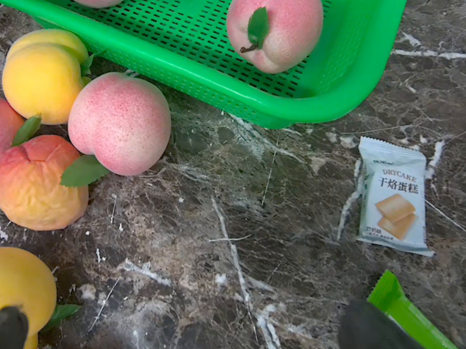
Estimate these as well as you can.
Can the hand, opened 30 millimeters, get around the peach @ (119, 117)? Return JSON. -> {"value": false}
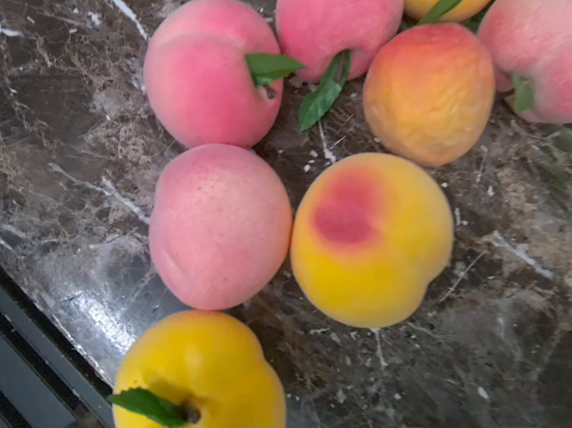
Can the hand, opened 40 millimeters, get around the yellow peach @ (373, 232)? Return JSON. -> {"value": false}
